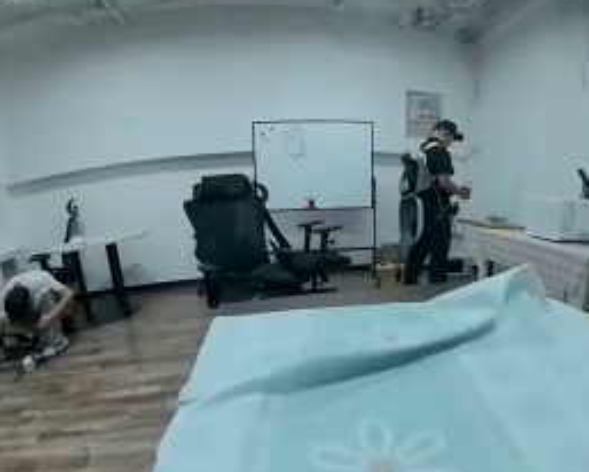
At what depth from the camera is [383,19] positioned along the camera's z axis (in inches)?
154.91

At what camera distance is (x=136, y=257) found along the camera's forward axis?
4.235 meters

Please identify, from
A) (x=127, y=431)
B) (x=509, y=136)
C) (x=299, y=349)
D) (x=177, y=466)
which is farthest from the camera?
(x=509, y=136)

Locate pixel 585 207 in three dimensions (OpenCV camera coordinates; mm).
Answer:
(1693, -278, 1651)

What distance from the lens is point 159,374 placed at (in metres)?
2.147

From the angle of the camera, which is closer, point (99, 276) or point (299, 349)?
point (299, 349)

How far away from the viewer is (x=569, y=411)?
0.943 feet

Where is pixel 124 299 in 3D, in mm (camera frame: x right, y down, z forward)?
(-1773, 576, 3607)

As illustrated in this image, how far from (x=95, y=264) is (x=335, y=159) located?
3.063 meters

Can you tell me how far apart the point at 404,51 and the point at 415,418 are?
14.876 ft

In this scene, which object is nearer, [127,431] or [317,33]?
[127,431]

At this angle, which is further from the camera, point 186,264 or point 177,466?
point 186,264

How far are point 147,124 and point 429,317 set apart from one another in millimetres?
4141

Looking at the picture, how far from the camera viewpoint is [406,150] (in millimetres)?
4161

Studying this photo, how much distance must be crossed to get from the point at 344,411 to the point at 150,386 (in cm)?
201.9

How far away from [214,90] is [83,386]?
316.6cm

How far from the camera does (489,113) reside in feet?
12.254

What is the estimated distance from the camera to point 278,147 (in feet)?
12.130

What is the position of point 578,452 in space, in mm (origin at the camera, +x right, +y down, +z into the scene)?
(280, 209, 223)

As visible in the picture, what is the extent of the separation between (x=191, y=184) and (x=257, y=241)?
2.003 m

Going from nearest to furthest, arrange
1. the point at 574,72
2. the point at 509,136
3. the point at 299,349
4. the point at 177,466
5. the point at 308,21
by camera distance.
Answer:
the point at 177,466
the point at 299,349
the point at 574,72
the point at 509,136
the point at 308,21

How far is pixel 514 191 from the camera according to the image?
3.269m

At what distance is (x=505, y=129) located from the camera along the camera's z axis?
3.443 metres
